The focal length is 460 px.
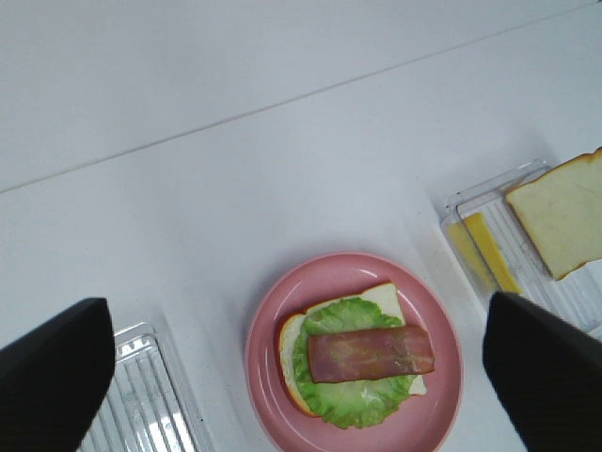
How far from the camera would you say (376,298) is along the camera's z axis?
46.8 cm

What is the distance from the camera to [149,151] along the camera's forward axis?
50.7 centimetres

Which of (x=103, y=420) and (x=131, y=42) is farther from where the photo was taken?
(x=131, y=42)

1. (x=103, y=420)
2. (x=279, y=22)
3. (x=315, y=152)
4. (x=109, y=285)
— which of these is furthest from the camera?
(x=279, y=22)

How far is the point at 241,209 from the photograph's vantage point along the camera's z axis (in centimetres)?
50.3

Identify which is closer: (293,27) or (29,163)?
(29,163)

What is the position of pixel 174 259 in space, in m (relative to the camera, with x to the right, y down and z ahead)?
(-0.128, 0.055, 0.476)

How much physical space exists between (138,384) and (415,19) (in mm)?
546

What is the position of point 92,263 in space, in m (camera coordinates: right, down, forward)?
(-0.205, 0.057, 0.463)

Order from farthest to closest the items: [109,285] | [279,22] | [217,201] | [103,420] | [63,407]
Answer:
[279,22] → [217,201] → [109,285] → [103,420] → [63,407]

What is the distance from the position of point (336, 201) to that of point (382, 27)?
0.825 feet

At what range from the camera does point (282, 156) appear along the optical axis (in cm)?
52.9

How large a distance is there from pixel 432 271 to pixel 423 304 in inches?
1.95

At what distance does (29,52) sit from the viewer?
52.3 cm

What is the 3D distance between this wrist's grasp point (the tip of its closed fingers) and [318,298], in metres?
0.363

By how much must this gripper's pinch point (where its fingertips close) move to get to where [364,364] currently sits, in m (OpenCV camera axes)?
(0.061, 0.118, 0.316)

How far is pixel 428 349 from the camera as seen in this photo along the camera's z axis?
457mm

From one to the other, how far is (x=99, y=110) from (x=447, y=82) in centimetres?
42.1

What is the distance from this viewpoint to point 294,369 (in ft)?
1.417

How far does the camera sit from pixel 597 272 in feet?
1.778

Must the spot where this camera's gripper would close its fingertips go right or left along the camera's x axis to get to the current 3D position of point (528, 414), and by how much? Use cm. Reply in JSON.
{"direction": "right", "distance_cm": 5.0}

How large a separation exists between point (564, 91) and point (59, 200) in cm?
63.1

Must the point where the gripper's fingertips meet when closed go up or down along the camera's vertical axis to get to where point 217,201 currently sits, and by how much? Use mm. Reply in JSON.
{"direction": "up", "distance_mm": 35}

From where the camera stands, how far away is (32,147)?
1.602 feet

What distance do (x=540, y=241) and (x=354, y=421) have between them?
28.8cm

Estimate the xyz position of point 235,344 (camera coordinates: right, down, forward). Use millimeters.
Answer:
(-63, 137, 459)

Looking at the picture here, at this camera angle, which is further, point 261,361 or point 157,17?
point 157,17
